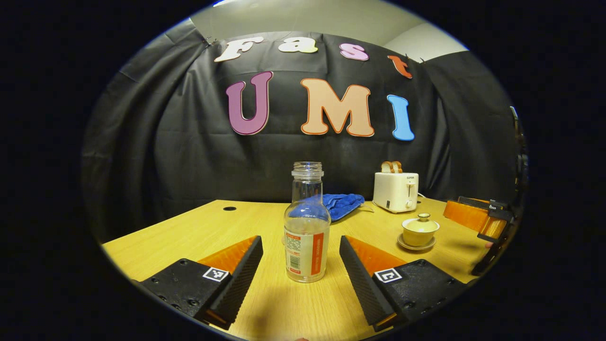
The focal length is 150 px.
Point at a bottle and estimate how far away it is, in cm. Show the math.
Pixel: (306, 214)
Edge pixels: (284, 222), (330, 222)
Size in the image = 330 - 284 = 46 px
Physical size ~ 5.3 cm
Depth = focal length * physical size / size in the image = 150 * 5.3 / 46 = 17.3 cm
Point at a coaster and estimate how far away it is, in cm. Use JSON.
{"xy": [400, 239], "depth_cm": 23.8}
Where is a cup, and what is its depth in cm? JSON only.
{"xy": [422, 228], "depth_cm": 21.2}
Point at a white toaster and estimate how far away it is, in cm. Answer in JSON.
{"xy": [396, 185], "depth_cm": 46.1}
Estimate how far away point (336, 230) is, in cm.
36.3
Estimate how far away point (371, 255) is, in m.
0.097
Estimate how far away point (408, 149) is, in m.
0.650
